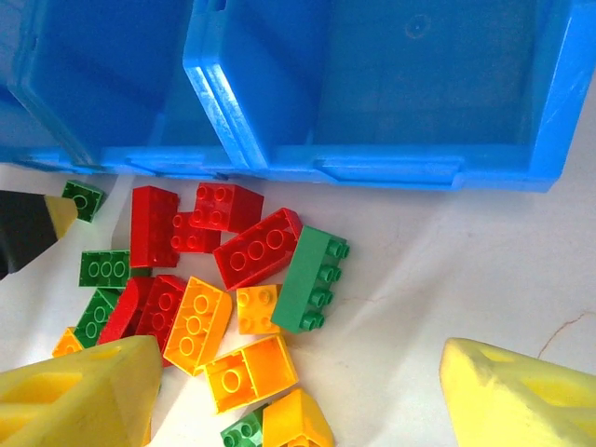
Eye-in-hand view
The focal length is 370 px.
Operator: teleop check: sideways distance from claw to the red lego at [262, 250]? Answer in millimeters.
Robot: left 26
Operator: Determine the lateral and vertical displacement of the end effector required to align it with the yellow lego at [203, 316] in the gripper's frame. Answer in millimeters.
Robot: left 70 / down 106
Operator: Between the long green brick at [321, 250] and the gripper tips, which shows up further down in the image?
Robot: the gripper tips
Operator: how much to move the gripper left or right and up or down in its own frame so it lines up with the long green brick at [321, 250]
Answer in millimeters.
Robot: right 13 / down 39
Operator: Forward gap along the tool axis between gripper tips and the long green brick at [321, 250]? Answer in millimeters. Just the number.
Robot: 117
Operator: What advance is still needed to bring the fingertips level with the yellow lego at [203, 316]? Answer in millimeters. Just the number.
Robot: 136
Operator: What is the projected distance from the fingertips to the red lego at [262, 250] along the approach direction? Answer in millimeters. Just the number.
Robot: 144
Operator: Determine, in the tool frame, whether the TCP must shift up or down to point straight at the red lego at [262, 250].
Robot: down
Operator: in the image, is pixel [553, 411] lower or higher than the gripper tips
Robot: lower
